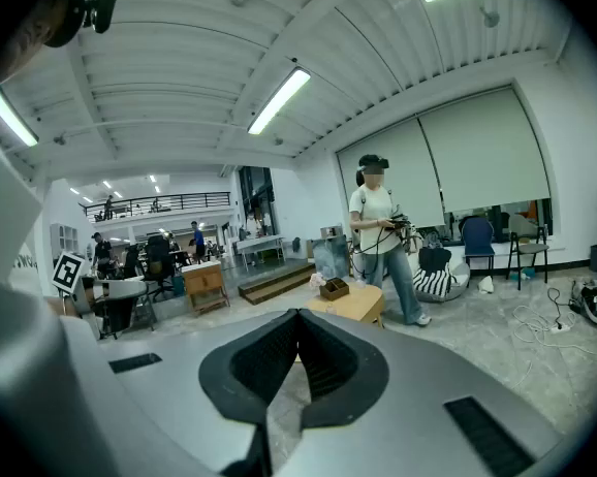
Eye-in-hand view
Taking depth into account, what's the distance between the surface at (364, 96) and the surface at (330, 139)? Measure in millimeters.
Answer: 1184
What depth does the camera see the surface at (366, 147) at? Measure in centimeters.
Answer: 263.7
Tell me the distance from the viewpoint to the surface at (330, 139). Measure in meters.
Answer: 2.913
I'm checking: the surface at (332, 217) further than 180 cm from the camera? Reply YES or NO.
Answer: YES
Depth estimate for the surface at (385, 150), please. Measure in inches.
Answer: 92.7
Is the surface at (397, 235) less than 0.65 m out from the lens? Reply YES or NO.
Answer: NO
